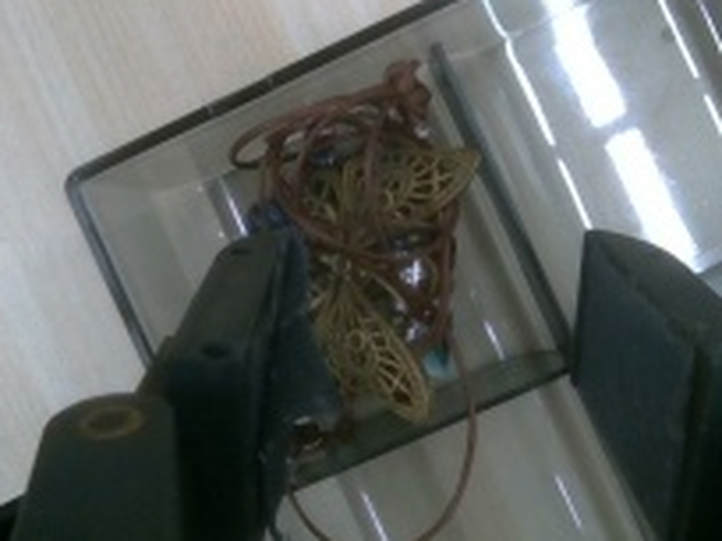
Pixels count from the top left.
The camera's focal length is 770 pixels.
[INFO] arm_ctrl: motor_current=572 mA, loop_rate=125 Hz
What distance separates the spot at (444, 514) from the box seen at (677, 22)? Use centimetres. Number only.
11.0
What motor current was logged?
The logged motor current was 572 mA.
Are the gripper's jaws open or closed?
The gripper's jaws are open.
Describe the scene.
A dark gripper is held over a clear plastic container with compartments, sitting on a pale wood-look surface. One compartment holds a tangled brown cord with gold-coloured filigree wing-shaped pieces and some shiny dark beads. Part of the cord hangs over the compartment's edge.
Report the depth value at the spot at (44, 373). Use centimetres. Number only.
16.7
